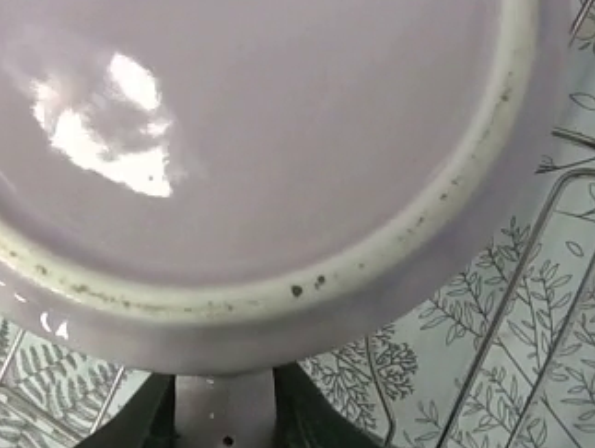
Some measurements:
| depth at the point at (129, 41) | 10.3 cm |
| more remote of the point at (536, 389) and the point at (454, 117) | the point at (536, 389) |
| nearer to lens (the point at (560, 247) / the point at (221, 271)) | the point at (221, 271) |
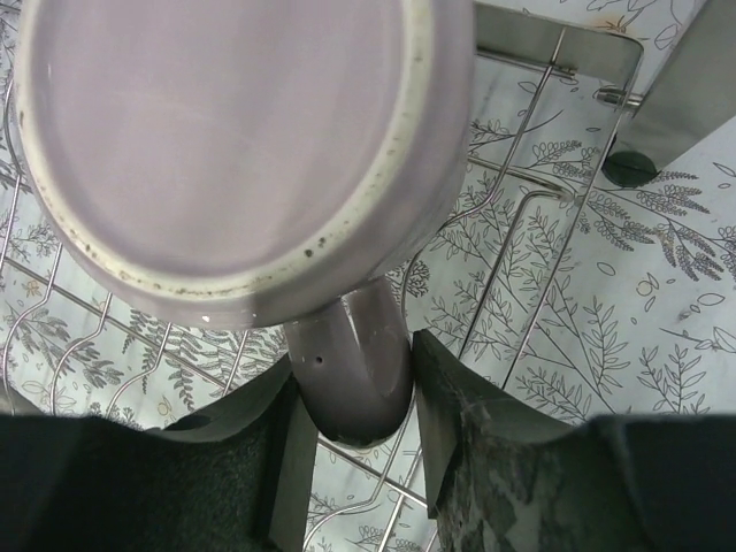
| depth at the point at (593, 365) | 19.1 cm |
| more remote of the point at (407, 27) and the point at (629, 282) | the point at (629, 282) |
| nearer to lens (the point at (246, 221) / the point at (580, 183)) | the point at (246, 221) |
